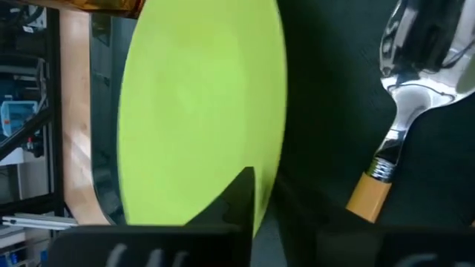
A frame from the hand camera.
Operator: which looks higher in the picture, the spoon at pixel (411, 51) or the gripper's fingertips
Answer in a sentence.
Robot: In the picture, the spoon at pixel (411, 51) appears higher than the gripper's fingertips.
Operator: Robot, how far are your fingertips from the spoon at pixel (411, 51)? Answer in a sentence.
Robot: The straight-line distance between the gripper tips and the spoon at pixel (411, 51) is 83 mm.
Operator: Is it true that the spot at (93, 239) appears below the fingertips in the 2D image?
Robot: Yes.
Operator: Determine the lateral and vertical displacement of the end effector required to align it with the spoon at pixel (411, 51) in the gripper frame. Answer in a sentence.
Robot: The alignment correction needed for the spoon at pixel (411, 51) in the tool frame is 63 mm to the right and 53 mm up.
